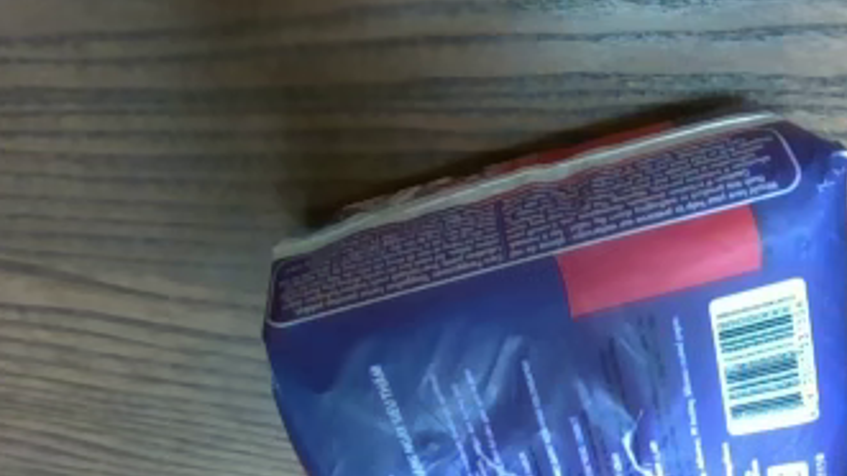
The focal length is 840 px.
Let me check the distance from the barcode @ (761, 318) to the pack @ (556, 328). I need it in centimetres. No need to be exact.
4
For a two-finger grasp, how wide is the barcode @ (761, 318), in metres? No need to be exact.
0.02
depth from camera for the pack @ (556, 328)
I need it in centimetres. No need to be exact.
16
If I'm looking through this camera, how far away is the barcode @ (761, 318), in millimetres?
160
